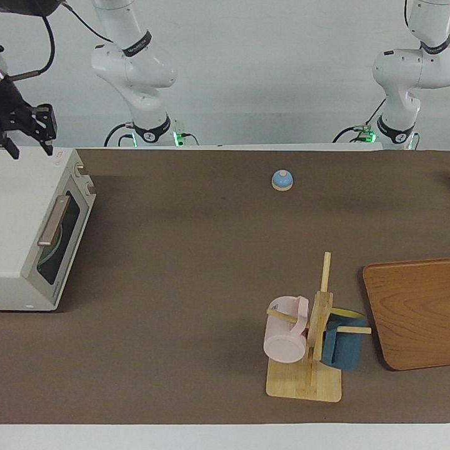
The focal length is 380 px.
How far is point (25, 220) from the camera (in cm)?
82.0
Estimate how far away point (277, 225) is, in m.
1.074
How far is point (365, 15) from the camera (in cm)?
151.1
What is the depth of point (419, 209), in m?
1.112
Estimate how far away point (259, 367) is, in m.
0.851
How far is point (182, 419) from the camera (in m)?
0.786
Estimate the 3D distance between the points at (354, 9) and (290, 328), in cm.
133.2
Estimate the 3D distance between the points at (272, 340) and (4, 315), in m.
0.666
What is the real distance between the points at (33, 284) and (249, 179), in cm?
62.7
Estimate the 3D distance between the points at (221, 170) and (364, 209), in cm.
45.2
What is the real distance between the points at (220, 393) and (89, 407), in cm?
27.2
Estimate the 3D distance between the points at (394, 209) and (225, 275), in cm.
52.1
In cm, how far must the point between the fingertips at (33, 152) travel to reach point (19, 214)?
20.0
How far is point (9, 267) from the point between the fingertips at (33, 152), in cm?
23.4
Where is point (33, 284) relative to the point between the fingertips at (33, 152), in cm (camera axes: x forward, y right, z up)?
9.9, -6.1, -25.5
